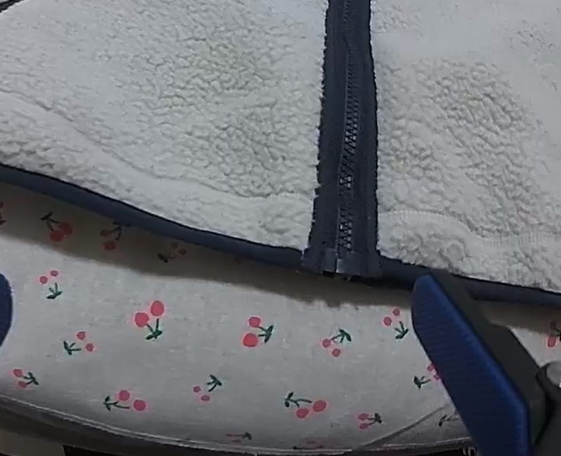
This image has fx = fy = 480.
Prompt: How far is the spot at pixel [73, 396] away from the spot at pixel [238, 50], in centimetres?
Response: About 18.2 centimetres

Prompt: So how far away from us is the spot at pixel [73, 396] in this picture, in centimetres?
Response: About 17.3 centimetres

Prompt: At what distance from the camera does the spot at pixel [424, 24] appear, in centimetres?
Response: About 26.9 centimetres

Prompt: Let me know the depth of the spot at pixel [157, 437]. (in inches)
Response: About 7.1 inches

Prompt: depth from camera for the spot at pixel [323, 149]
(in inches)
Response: About 8.5 inches

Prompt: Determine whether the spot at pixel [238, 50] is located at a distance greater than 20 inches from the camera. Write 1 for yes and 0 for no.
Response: 0

